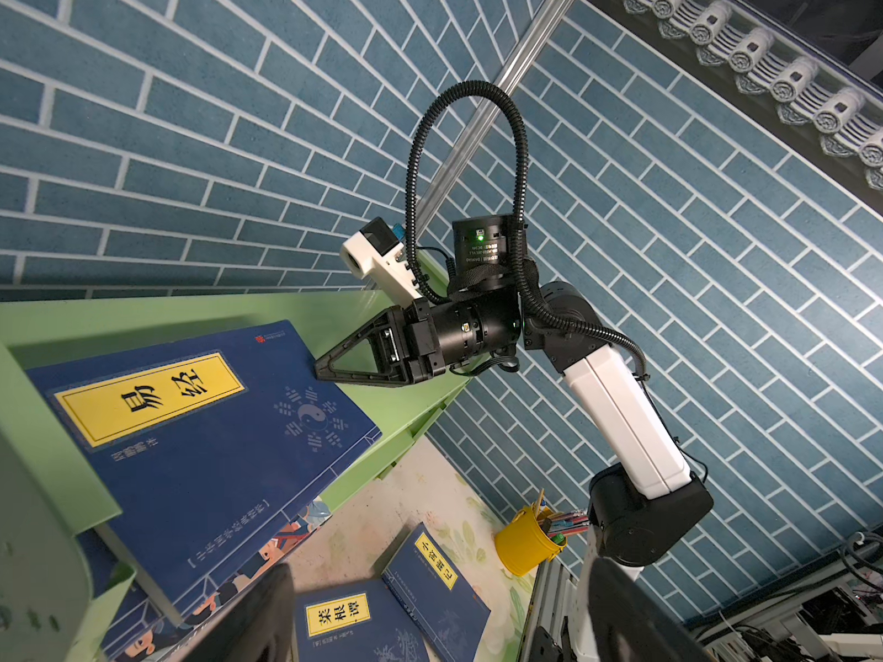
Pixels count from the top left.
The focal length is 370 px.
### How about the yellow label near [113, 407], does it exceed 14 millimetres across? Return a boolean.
true

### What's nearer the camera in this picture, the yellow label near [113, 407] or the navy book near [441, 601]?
yellow label

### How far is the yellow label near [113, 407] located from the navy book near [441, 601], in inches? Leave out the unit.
21.5

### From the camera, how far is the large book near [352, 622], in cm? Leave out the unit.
48.6

